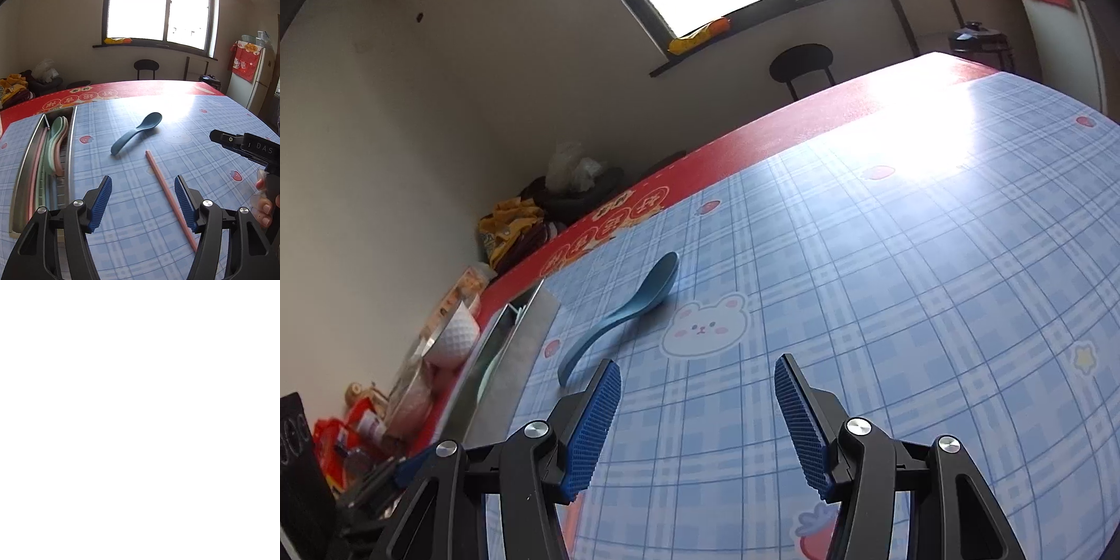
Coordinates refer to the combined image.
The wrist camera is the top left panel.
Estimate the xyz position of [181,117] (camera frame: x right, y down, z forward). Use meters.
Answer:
(0.109, -0.061, 0.340)

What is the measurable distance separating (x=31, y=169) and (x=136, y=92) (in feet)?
1.33

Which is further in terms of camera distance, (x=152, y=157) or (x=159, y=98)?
(x=159, y=98)

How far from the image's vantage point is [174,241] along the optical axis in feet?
0.40

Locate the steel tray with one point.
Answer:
(23, 170)

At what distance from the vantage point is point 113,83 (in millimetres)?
543

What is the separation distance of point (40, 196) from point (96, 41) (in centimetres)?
125.9

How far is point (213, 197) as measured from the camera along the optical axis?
0.17m

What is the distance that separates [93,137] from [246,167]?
328 millimetres

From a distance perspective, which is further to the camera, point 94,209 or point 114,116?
point 114,116

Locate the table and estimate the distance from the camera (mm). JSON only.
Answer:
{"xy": [208, 120], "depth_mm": 339}

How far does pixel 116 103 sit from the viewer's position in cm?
38.5

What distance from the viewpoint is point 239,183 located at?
0.18 meters

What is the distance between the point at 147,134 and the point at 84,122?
154mm

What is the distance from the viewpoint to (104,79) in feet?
3.82

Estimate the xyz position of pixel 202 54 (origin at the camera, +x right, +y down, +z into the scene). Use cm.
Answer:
(77.7, -109.2, 129.5)

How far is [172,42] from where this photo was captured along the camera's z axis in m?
1.21

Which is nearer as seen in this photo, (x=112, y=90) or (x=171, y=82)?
(x=112, y=90)

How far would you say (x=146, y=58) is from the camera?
116.0cm
